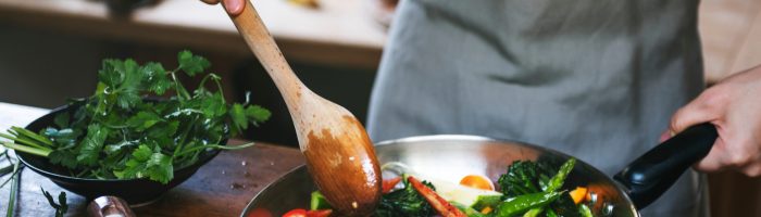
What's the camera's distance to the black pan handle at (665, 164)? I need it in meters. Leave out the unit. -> 1.092
